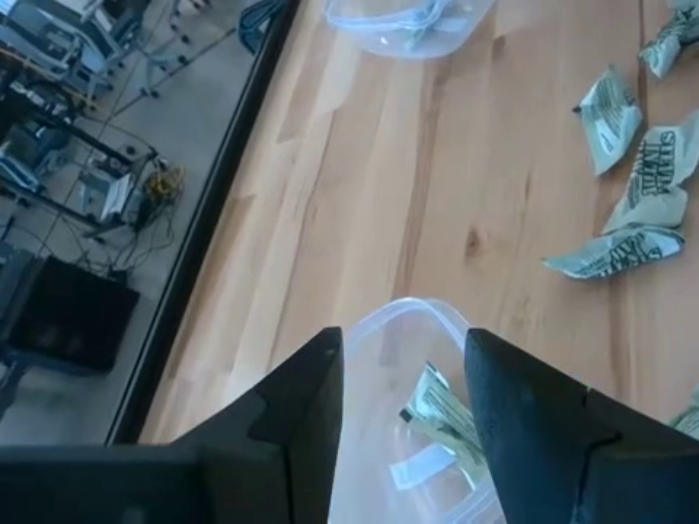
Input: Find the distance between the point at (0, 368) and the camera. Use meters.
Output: ~2.576 m.
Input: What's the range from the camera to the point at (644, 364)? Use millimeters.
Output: ~173 mm.
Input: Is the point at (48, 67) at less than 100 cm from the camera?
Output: No.
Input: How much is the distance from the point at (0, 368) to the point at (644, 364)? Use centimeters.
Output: ~317.4 cm.
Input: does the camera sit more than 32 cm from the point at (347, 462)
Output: No.
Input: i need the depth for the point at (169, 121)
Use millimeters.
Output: ~3475 mm.
